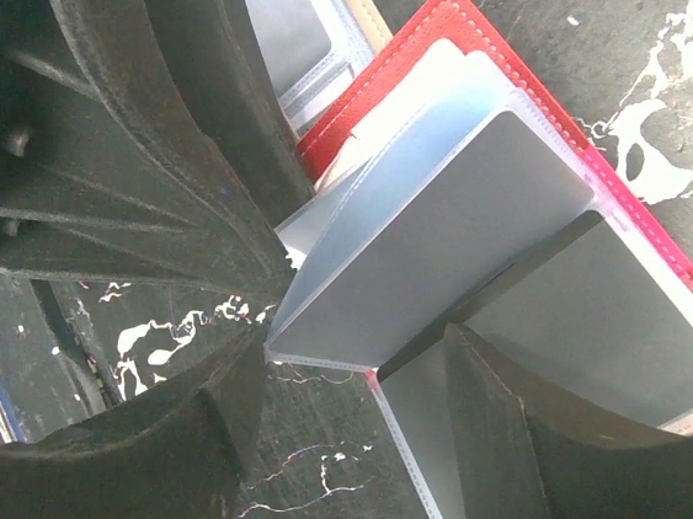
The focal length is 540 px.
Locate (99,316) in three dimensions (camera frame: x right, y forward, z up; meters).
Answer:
(-0.120, 0.261, -0.028)

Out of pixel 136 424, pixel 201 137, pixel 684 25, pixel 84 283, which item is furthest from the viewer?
pixel 84 283

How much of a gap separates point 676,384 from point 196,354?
18.2 centimetres

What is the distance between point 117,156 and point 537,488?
10.2 centimetres

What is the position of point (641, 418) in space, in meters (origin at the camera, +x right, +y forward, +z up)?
(0.071, 0.125, -0.039)

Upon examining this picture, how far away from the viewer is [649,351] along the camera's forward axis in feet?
0.410

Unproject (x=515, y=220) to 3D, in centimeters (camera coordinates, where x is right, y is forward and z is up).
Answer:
(4.2, 13.3, 1.0)

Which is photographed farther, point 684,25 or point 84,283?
point 84,283

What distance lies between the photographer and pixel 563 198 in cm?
13.3

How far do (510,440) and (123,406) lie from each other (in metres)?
0.063

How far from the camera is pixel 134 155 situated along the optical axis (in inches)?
4.54

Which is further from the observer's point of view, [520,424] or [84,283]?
[84,283]

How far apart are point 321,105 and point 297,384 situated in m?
0.107

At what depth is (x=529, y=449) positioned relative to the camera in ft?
0.250

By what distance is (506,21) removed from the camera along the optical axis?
0.512 ft

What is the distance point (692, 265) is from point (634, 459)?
11.8 cm

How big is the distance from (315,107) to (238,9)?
41 millimetres

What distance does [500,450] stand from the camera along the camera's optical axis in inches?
3.60

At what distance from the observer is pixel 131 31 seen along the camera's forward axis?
8.9 cm

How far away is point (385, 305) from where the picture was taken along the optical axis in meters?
0.144

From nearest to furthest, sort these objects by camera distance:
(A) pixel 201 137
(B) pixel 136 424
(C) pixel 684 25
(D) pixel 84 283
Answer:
(B) pixel 136 424 → (A) pixel 201 137 → (C) pixel 684 25 → (D) pixel 84 283

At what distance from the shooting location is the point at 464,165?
4.48 inches

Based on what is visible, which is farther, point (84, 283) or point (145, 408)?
point (84, 283)
